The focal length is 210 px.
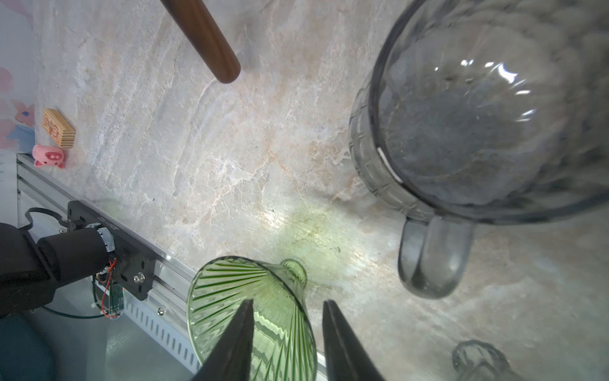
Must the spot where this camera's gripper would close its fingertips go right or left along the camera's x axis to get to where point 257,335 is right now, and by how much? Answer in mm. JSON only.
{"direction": "left", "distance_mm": 23}

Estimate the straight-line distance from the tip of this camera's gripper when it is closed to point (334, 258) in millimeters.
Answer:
101

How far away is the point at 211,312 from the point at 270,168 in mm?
119

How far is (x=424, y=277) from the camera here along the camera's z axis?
0.285 feet

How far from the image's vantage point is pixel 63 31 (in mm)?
314

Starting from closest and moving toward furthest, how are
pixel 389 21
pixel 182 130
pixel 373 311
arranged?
1. pixel 389 21
2. pixel 373 311
3. pixel 182 130

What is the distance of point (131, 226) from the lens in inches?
11.71

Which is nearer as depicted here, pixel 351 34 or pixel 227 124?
pixel 351 34

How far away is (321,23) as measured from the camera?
170mm

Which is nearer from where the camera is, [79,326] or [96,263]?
[96,263]

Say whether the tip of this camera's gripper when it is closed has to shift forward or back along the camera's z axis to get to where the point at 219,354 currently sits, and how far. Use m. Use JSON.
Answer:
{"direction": "back", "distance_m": 0.031}

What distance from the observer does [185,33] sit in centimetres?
13.7

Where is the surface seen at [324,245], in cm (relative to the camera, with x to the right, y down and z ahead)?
(3.2, 4.6, 18.8)

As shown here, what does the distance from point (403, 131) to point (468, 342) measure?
0.149 m

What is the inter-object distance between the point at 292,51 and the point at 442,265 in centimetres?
17.8

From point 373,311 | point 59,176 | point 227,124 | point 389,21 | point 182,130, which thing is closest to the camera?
point 389,21

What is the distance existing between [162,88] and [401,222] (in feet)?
0.915

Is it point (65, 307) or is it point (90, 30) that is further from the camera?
point (65, 307)

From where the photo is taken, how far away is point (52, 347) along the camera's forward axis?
0.442 metres

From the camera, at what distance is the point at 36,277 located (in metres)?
0.230

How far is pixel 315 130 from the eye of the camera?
181 mm

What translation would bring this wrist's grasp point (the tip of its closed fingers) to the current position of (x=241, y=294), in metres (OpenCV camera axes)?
(-0.035, 0.026, 0.073)

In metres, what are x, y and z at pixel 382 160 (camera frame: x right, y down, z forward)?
(0.034, -0.010, 0.077)

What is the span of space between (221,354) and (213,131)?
199 millimetres

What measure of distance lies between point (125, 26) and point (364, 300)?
15.28 inches

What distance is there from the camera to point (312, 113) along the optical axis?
0.180 meters

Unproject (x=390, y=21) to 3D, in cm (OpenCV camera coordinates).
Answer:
(7.3, -11.1, 15.1)
